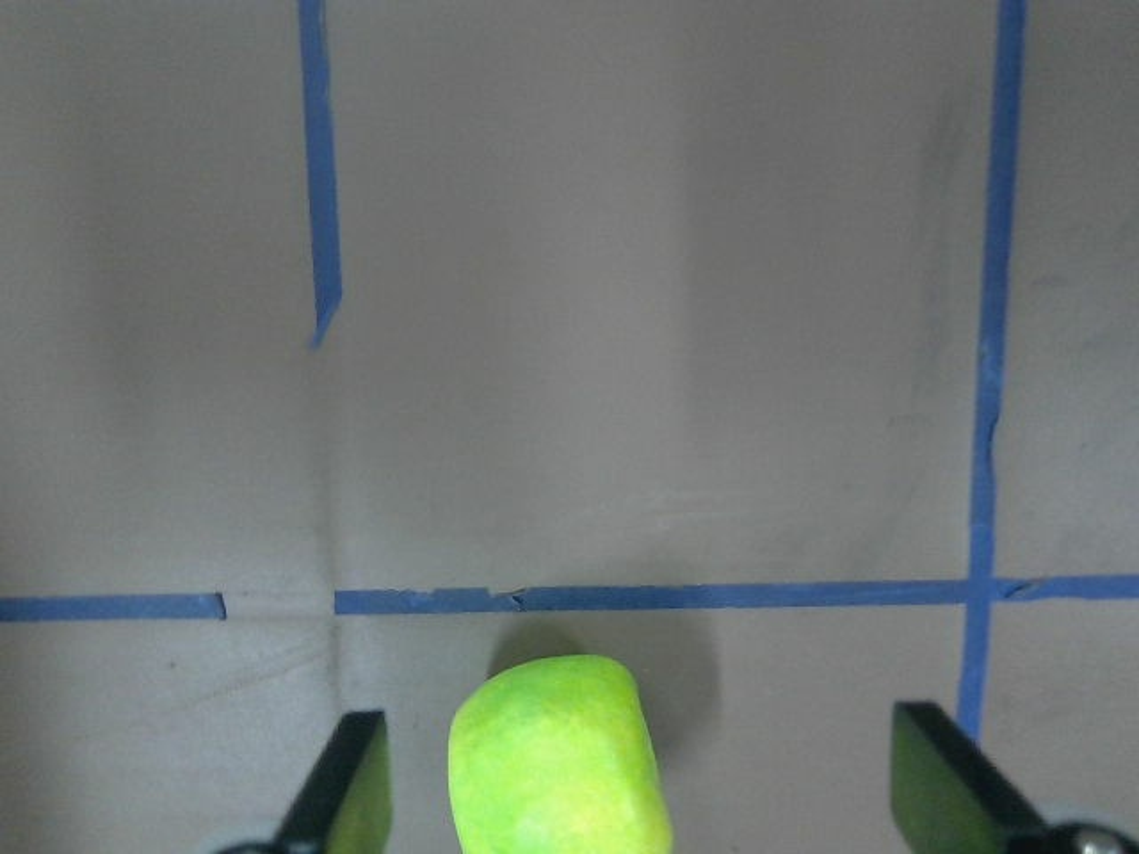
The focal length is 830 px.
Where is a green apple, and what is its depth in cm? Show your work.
Location: (552, 773)
Opposite edges: (449, 754), (652, 754)
Apparent size = 652 - 449 = 203 px
True size ≈ 6.9 cm
Distance = focal length × true size / apparent size = 830 × 6.9 / 203 = 28.2 cm
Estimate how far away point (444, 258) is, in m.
0.298
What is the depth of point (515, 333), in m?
0.303
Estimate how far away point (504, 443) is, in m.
0.309
